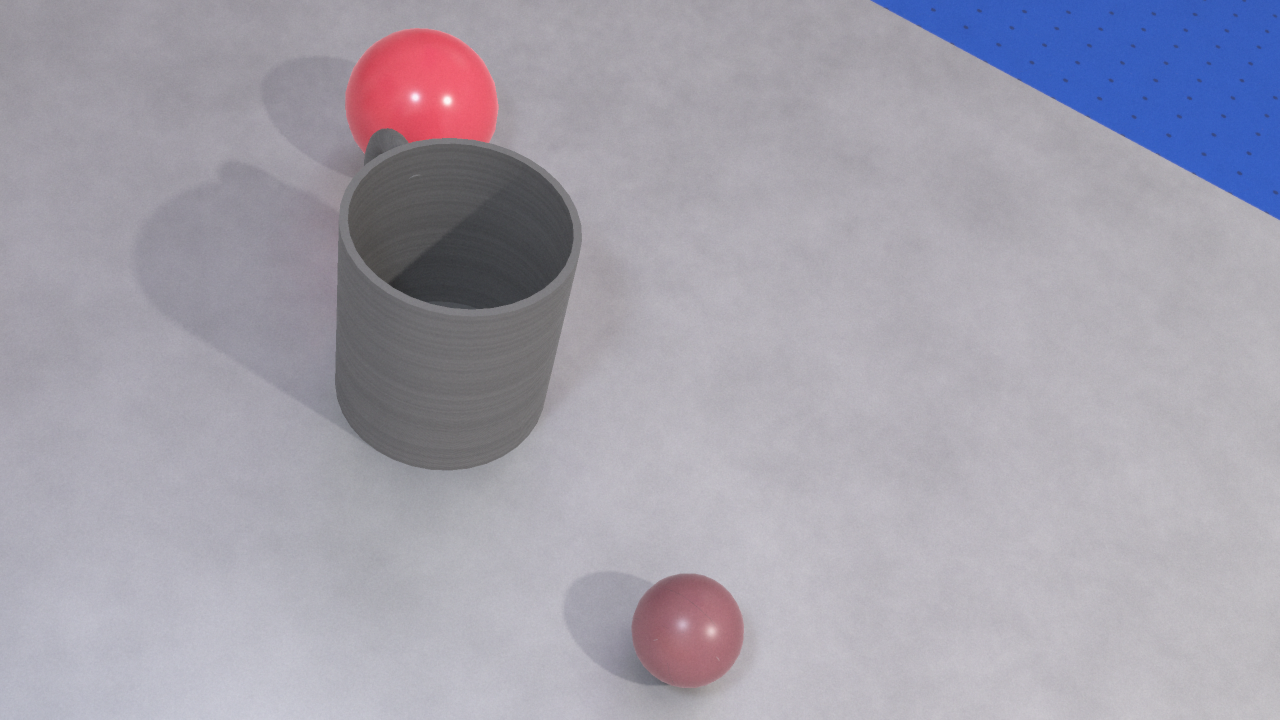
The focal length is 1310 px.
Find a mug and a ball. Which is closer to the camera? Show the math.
Mug: pixel (450, 256), depth ≈ 53.1 cm
Ball: pixel (687, 630), depth ≈ 44.4 cm
Comparison: 44.4 < 53.1
Answer: ball
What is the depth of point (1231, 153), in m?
1.969
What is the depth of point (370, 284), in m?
0.437
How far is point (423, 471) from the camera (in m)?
0.506
